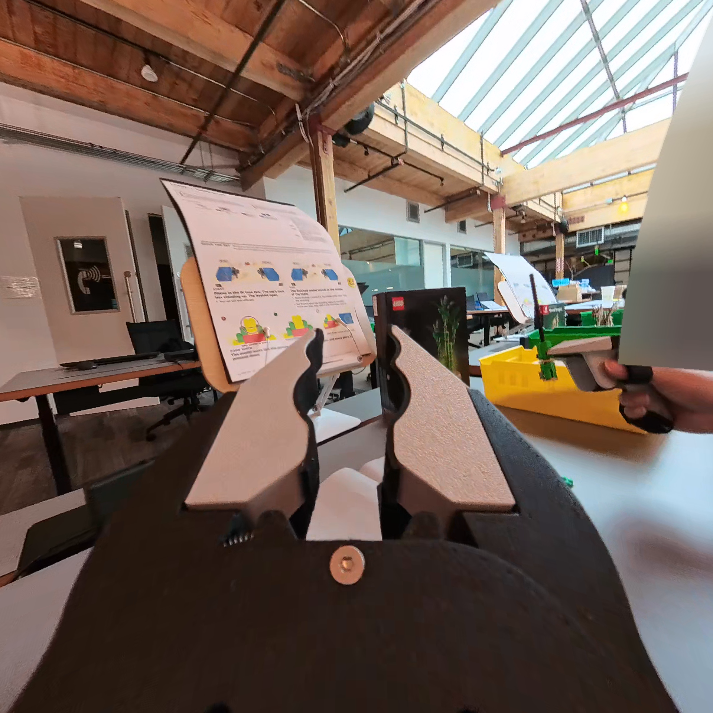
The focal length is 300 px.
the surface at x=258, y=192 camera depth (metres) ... 4.3
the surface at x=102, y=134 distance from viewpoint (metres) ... 3.4
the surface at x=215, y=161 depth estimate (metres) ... 4.3
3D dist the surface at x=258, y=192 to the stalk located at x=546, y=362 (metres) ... 4.9
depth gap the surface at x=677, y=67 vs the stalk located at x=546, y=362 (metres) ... 4.0
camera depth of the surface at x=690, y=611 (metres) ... 0.2
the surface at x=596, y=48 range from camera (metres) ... 4.5
